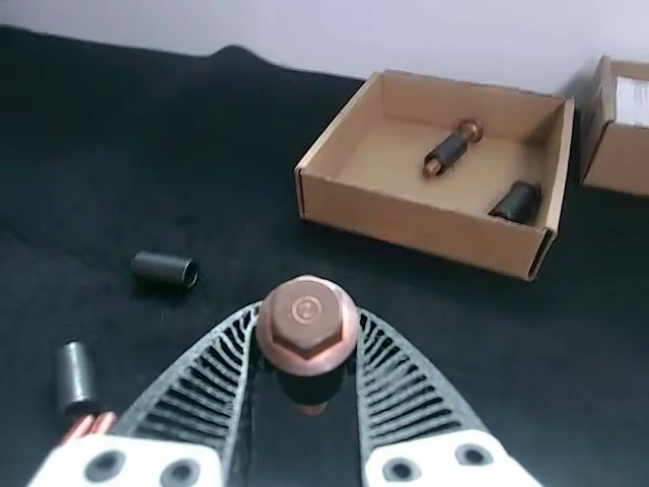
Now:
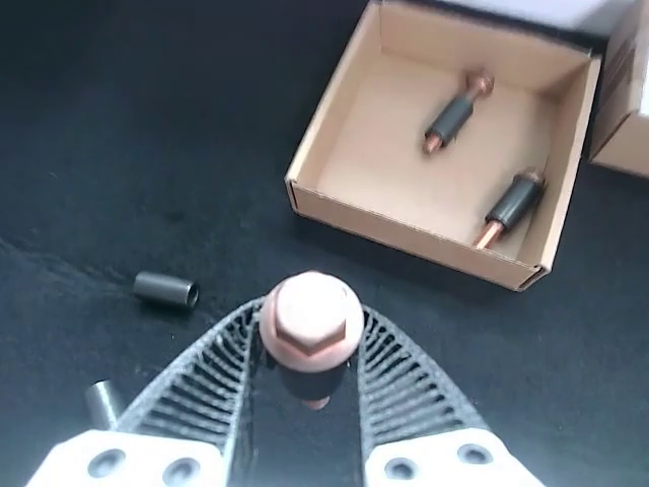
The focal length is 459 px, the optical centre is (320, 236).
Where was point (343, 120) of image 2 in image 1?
[349, 154]
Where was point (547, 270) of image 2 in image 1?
[553, 234]
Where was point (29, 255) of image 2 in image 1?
[35, 245]
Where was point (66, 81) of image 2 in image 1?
[105, 130]
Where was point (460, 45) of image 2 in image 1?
[451, 101]
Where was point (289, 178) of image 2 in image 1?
[298, 167]
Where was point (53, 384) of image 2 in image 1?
[24, 355]
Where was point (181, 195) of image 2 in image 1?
[193, 204]
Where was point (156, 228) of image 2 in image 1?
[164, 228]
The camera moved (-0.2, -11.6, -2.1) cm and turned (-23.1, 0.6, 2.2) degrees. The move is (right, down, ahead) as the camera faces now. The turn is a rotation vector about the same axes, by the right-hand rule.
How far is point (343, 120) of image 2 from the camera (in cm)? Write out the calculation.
In image 1: (349, 154)
Lens distortion: small
Without the rotation = (349, 154) rotated by (23.1, -0.6, -2.2) degrees = (341, -66)
Parallax in y = -66 - 120 = -186 px
Pixels from centre = -66 - 236 = -302 px
Depth = (focal length * move down - pixels from centre * move ahead) / parallax = (459 * (-11.6) - (-302) * (-2.1)) / (-186) = (-5324.4 - 634.2) / (-186) = -5958.6 / (-186) = 32.0 cm
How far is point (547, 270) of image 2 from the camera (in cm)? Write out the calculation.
In image 1: (553, 234)
Lens distortion: small
Without the rotation = (553, 234) rotated by (23.1, -0.6, -2.2) degrees = (564, 28)
Parallax in y = 28 - 270 = -242 px
Pixels from centre = 28 - 236 = -208 px
Depth = (focal length * move down - pixels from centre * move ahead) / parallax = (459 * (-11.6) - (-208) * (-2.1)) / (-242) = (-5324.4 - 436.8) / (-242) = -5761.2 / (-242) = 23.8 cm
